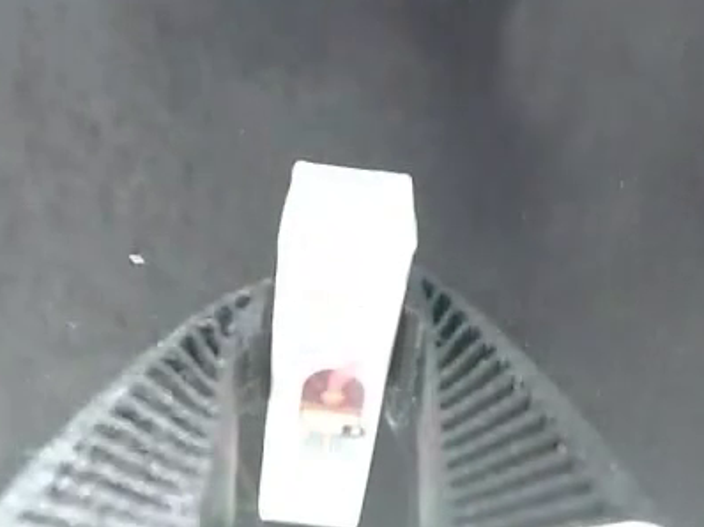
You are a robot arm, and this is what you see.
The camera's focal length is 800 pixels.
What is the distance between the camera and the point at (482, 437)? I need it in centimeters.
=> 10.2cm.
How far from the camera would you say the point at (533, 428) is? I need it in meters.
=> 0.103m.
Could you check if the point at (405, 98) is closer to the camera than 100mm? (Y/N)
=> N.
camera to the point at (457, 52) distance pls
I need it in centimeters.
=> 23.3cm.
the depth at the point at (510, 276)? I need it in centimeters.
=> 24.9cm.
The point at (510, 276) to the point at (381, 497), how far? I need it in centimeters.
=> 9.6cm.
